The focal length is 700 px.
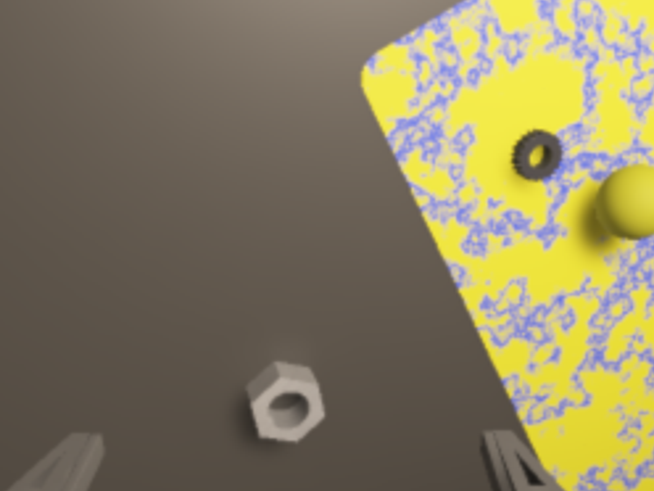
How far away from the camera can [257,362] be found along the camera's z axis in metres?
0.40

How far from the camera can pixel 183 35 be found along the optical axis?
1.108ft

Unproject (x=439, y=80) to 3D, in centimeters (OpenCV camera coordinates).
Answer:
(5.8, -8.4, 37.4)

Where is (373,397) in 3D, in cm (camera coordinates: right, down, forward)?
(2.8, 9.4, 42.6)

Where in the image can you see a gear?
(544, 162)

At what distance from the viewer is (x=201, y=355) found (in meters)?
0.39

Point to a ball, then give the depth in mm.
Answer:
[636, 201], 382 mm

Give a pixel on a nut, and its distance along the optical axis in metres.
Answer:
(294, 415), 0.405 metres

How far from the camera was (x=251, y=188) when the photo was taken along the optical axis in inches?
14.46

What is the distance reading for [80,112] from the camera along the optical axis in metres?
0.34

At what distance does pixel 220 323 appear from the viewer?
0.39 metres

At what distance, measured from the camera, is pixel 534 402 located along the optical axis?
0.46 meters

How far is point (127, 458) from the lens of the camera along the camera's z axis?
0.40 metres
